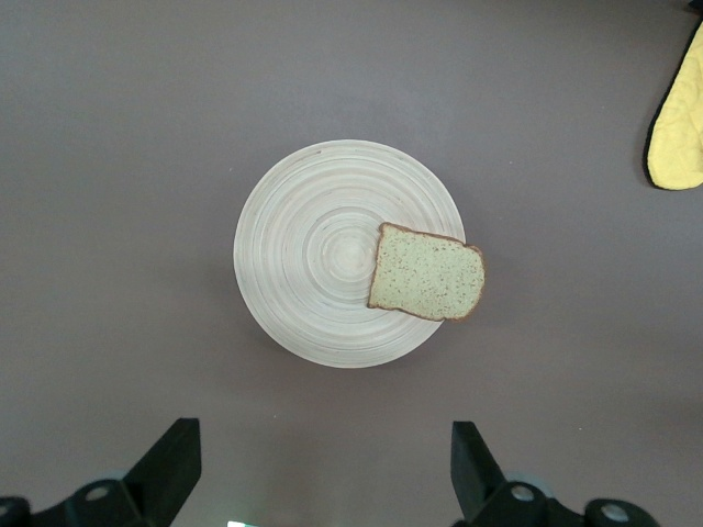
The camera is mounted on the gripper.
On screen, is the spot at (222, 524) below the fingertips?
yes
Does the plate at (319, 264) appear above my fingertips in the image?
yes
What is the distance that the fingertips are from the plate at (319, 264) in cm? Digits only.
42.2
